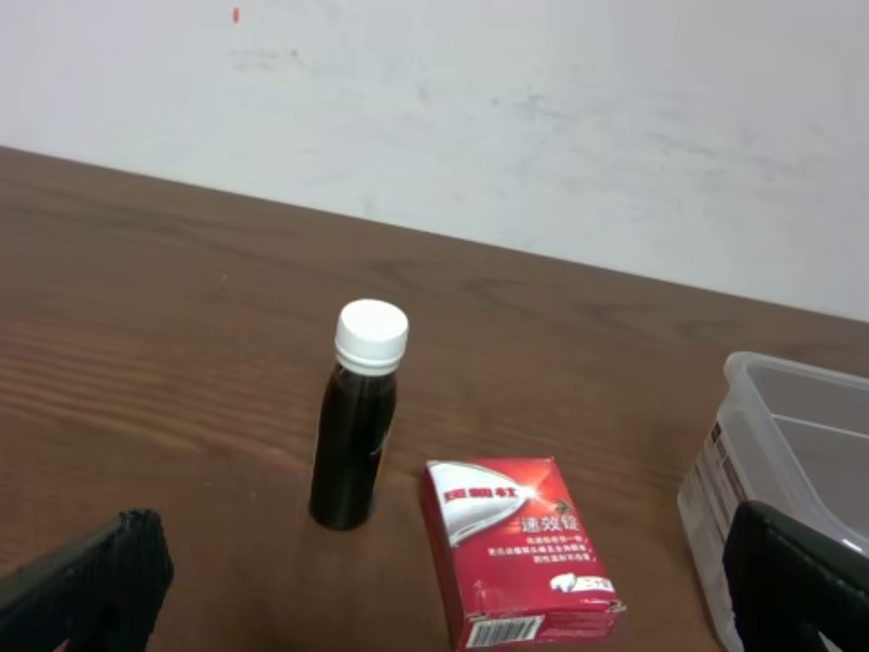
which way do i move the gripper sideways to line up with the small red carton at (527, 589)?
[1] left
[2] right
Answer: 2
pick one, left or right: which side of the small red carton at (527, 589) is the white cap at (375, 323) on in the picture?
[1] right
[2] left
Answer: 2
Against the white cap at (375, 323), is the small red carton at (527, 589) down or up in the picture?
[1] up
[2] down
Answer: 2
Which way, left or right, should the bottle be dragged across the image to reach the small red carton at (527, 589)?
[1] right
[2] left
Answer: 1
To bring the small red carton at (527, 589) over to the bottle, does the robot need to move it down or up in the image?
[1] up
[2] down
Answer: 1
